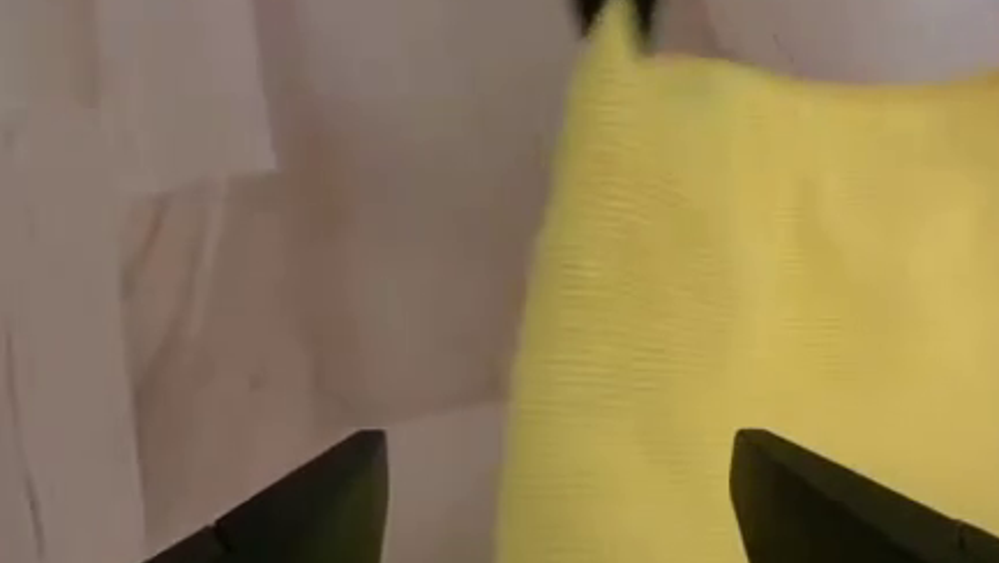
From the fingertips, the distance to the yellow towel at (884, 271) comes to 139mm.
